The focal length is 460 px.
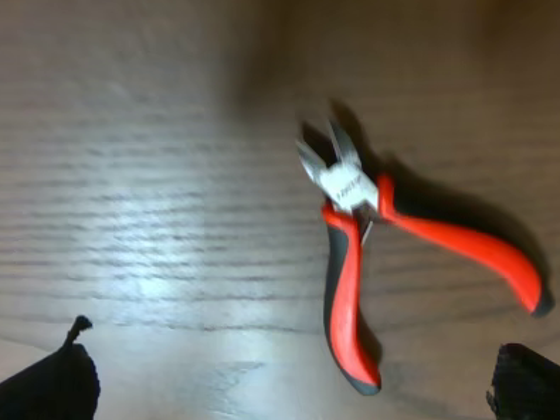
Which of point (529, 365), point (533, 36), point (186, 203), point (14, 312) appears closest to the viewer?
point (529, 365)

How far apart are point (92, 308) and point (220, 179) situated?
7.5 cm

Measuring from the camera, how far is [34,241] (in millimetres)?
167

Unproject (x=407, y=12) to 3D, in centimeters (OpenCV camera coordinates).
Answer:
(3.7, -5.7, 13.2)

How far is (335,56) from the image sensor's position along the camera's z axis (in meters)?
0.138

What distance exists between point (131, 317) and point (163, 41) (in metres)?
0.103

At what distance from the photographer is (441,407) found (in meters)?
0.196

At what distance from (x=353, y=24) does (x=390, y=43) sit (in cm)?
1.2

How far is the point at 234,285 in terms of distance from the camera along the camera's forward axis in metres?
0.172

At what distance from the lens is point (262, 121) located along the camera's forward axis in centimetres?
14.6

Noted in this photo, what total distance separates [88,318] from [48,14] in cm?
10.9

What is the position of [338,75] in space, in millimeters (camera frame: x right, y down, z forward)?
(18, -41, 140)

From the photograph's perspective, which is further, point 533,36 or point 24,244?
point 24,244

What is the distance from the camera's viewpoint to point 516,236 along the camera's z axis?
0.527 feet

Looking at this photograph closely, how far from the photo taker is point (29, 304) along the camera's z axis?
0.178 meters

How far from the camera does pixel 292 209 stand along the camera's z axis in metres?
0.159

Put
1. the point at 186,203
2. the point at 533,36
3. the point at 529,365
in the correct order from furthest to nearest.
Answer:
the point at 186,203 → the point at 533,36 → the point at 529,365

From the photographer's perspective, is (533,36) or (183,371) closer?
(533,36)

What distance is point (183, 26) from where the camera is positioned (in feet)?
0.443

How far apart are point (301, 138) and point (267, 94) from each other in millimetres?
18

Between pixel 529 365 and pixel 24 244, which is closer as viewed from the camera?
pixel 529 365

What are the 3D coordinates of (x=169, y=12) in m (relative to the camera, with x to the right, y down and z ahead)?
(-0.032, -0.057, 0.134)

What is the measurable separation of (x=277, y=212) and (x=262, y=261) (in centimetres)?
2.1
